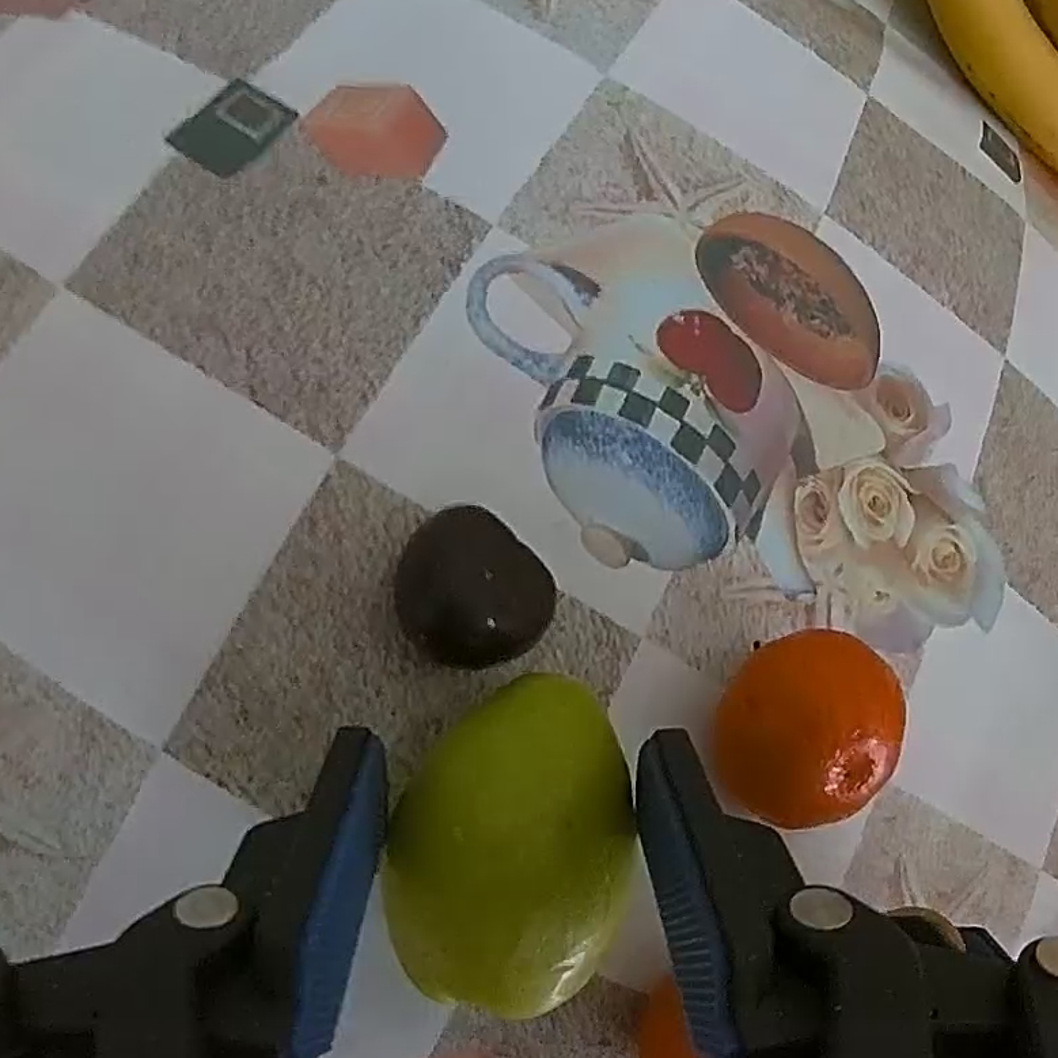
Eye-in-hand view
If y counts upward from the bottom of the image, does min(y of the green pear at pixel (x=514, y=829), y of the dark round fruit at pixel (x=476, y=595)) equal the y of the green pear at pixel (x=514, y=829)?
yes

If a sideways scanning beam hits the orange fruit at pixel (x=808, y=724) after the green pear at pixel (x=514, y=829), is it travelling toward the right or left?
right

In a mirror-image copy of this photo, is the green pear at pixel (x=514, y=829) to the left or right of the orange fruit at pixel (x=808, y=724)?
right

